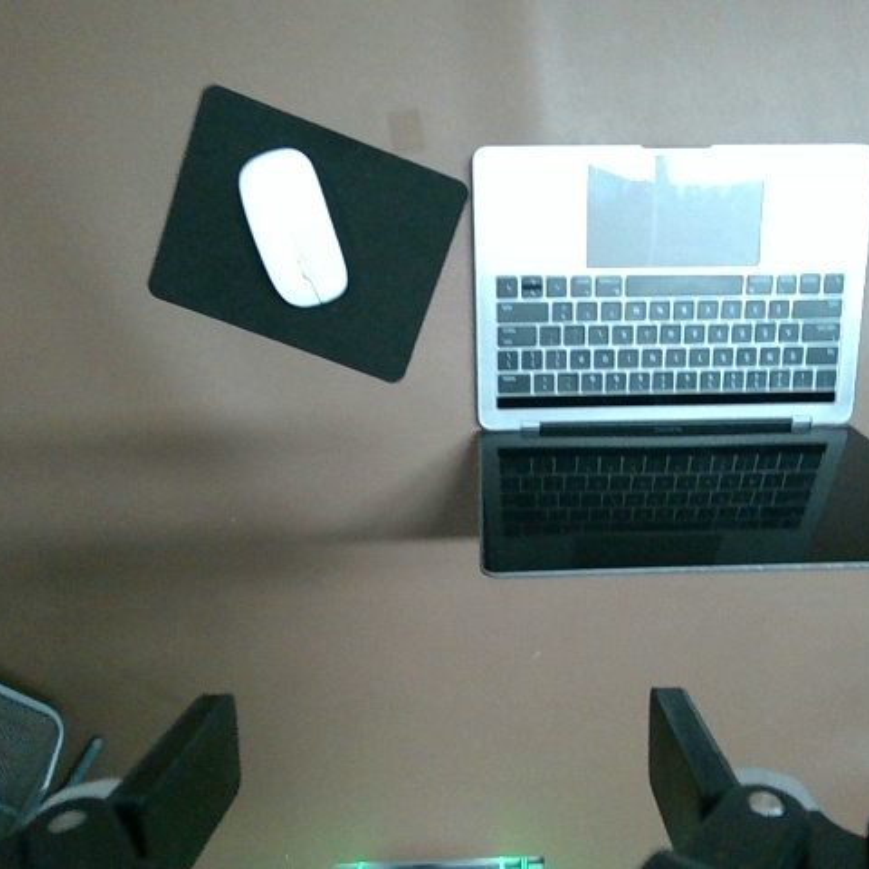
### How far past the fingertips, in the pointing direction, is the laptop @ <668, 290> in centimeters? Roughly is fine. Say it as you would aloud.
Thirty-nine centimetres.

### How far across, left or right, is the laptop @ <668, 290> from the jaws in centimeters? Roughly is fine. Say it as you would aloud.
Fifteen centimetres right.

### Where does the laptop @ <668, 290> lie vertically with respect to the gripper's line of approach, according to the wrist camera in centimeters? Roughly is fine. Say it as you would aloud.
Fifteen centimetres up.

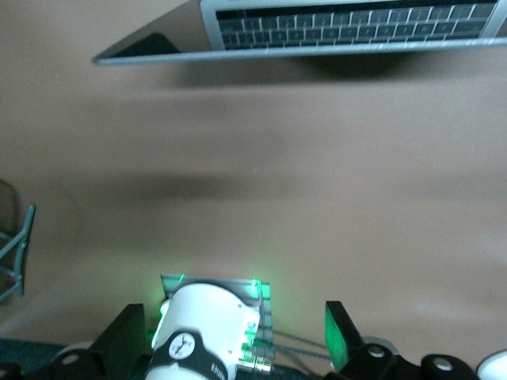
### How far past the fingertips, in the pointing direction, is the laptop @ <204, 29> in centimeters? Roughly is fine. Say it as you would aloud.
Nineteen centimetres.

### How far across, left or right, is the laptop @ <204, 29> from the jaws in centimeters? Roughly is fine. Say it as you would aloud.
Five centimetres left.

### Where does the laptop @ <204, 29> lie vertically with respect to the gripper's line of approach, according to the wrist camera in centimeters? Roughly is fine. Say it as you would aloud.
Twenty-two centimetres up.

